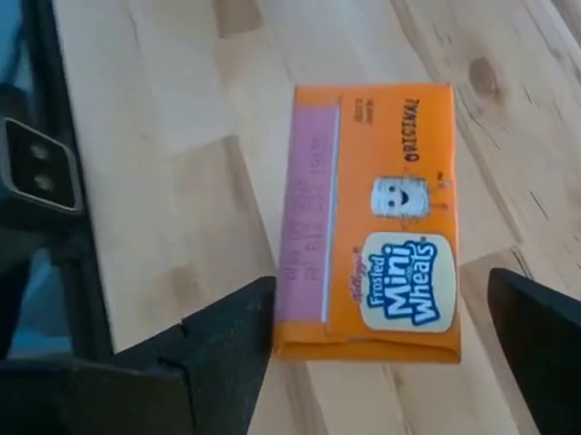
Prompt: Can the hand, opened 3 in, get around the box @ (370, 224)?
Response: Yes

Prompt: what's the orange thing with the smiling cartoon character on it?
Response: a frosted mini wheats box

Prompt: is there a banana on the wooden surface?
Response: no, there isn't

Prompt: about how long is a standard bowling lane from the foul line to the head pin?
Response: it's 60 feet, or about 18.3 meters.

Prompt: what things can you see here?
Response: a small cereal box, a wooden surface, black gripper fingers

